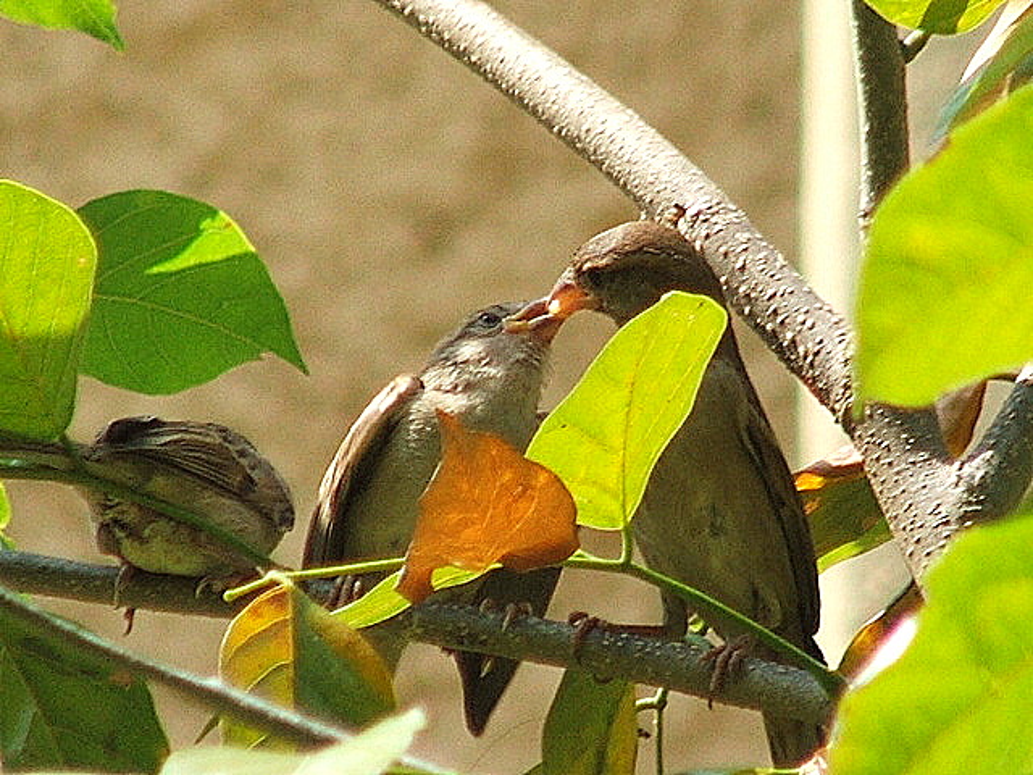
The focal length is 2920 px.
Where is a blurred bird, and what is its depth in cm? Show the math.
Position in the image: (710, 464)
Edge pixels: (618, 226), (812, 749)
Apparent size = sqrt((812 - 618)^2 + (749 - 226)^2) = 558 px
Real size ≈ 14.0 cm
Distance from the camera = focal length * real size / apparent size = 2920 * 14.0 / 558 = 73.3 cm
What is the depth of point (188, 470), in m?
0.690
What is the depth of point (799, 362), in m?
0.516
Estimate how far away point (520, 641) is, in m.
0.511
